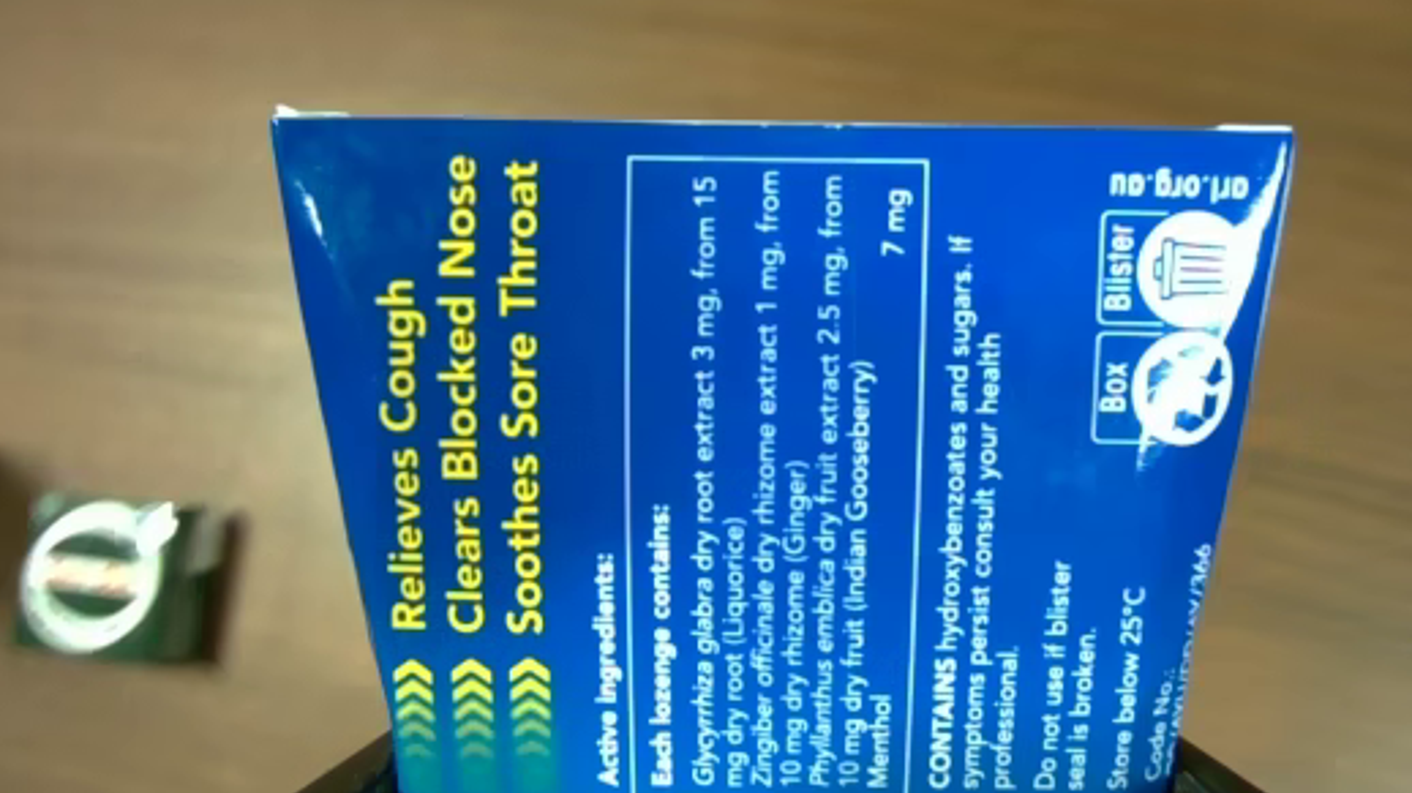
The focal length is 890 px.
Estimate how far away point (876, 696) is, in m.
0.083
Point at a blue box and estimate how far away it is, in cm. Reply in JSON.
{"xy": [786, 385], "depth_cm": 7.9}
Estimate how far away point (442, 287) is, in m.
0.076
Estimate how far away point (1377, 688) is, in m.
0.301
